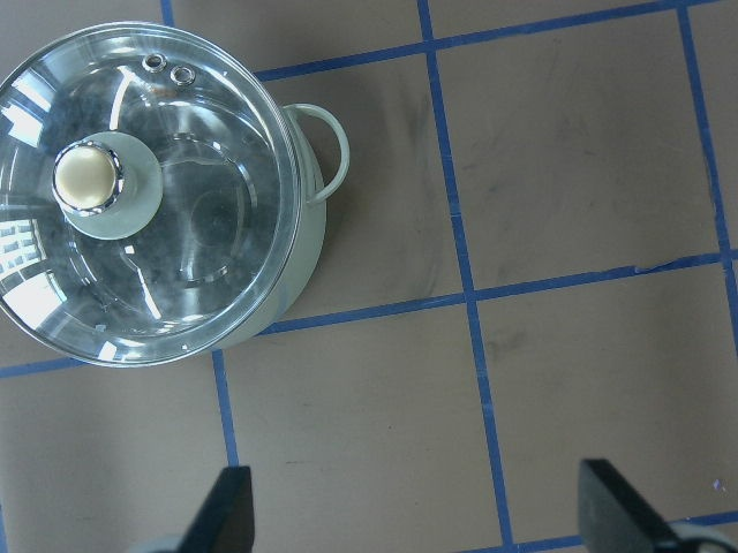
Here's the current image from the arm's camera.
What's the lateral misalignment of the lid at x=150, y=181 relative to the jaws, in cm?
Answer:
left: 15.3 cm
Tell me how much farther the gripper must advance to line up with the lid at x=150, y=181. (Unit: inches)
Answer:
7.4 in
